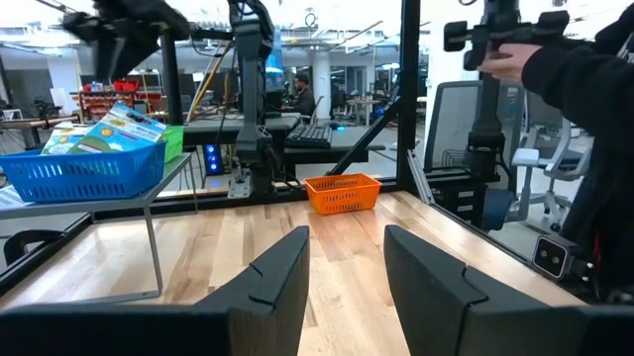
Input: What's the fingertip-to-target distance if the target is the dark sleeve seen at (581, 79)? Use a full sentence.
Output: Measured at the fingertips, my distance to the dark sleeve seen at (581, 79) is 43.8 cm.
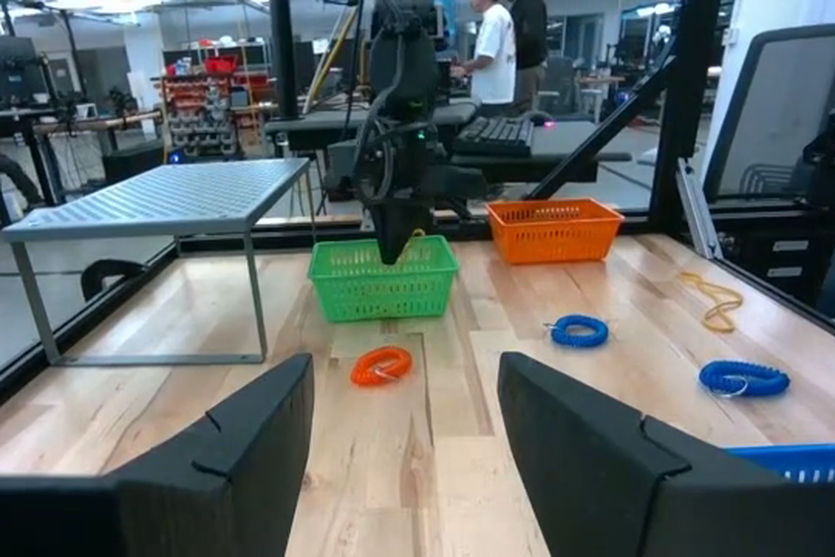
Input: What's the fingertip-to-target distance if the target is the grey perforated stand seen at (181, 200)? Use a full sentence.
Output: Measured at the fingertips, my distance to the grey perforated stand seen at (181, 200) is 42.6 cm.
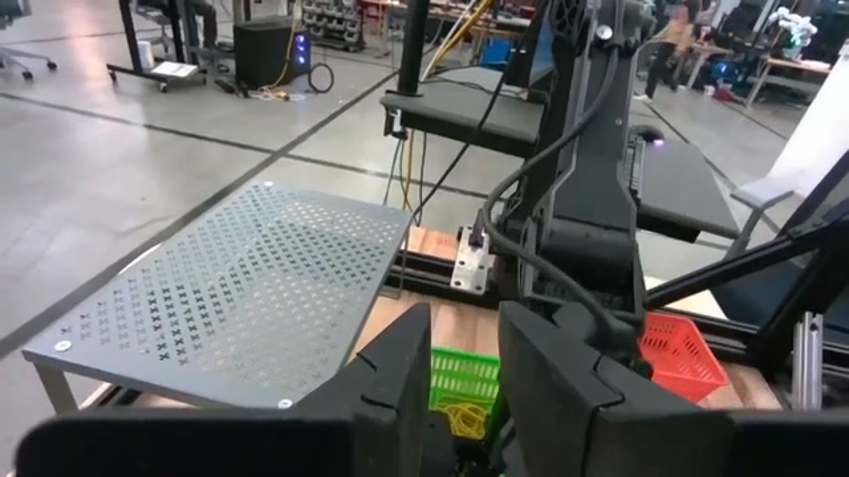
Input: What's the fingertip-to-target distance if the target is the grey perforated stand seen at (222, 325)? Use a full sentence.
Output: Measured at the fingertips, my distance to the grey perforated stand seen at (222, 325) is 29.6 cm.
